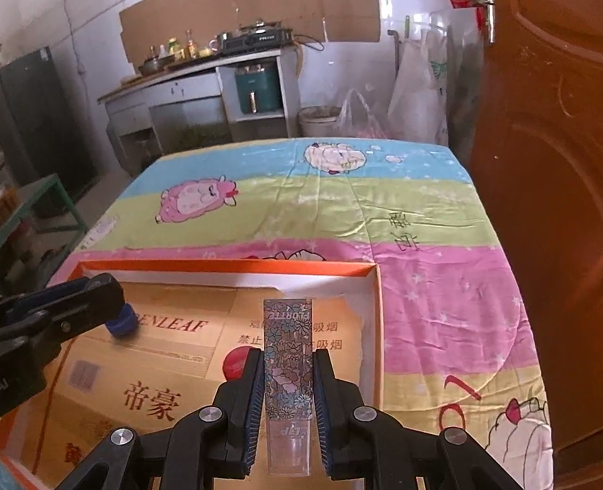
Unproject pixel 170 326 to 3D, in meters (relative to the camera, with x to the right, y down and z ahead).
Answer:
(-0.107, 0.064, 0.216)

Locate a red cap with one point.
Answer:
[235,362]

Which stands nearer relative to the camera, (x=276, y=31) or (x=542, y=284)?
(x=542, y=284)

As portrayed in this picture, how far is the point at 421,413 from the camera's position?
0.15m

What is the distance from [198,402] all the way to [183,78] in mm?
1626

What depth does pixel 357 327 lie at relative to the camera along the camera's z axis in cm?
19.8

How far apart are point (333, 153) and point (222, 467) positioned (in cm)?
41.5

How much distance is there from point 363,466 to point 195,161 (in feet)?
1.64

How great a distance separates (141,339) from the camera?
0.21m

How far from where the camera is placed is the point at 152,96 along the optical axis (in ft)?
4.58

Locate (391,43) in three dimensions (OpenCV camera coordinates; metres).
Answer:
(0.557, -1.263, 1.451)

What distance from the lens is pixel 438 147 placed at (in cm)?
43.4

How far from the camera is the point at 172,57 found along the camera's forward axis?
4.509 ft

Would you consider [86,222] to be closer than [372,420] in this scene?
No

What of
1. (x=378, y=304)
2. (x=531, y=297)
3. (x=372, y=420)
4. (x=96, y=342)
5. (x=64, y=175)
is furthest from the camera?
(x=64, y=175)

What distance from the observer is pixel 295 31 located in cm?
148.1

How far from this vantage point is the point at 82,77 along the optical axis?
1722 mm

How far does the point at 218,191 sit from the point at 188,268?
16.8 centimetres
